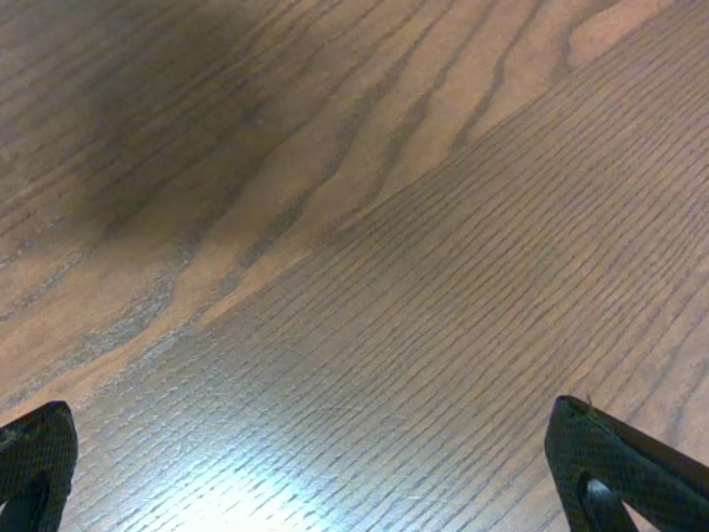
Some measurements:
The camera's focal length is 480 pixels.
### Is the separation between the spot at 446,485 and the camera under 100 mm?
No.

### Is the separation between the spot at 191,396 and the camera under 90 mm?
No.

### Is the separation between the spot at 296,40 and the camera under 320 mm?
Yes.

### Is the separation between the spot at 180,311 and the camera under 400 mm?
Yes.

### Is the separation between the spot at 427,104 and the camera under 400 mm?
Yes.

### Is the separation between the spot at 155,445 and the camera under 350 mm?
Yes.

